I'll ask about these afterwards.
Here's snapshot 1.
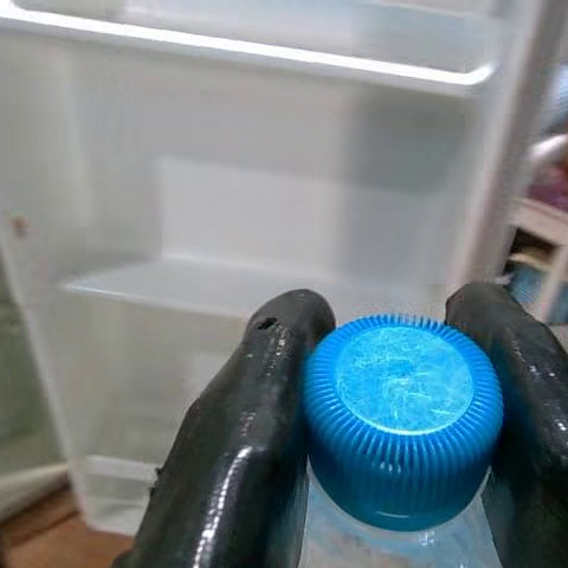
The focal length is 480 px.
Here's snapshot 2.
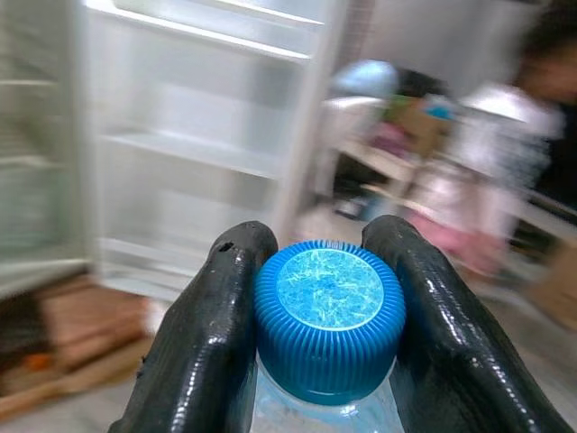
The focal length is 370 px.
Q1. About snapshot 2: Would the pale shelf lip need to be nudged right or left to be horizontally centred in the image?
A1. right

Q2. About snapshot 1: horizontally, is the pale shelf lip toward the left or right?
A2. left

